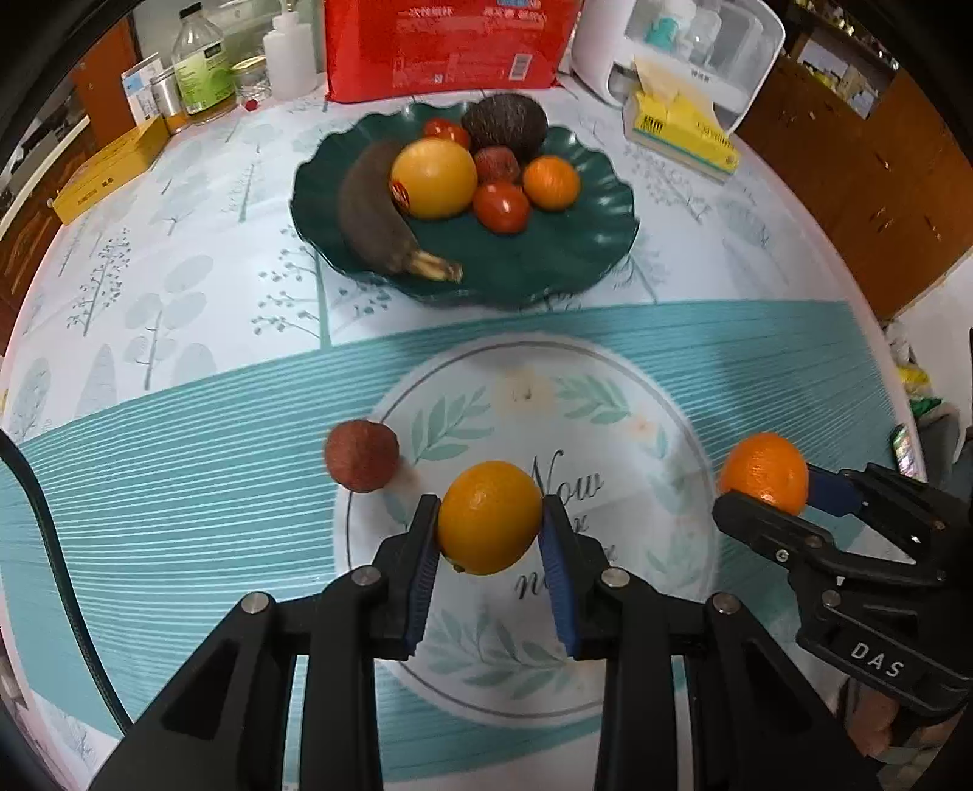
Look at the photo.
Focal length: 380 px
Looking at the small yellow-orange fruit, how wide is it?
30 millimetres.
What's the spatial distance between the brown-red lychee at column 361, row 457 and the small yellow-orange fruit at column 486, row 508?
63 millimetres.
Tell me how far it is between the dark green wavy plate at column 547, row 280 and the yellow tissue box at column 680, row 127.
307 millimetres.
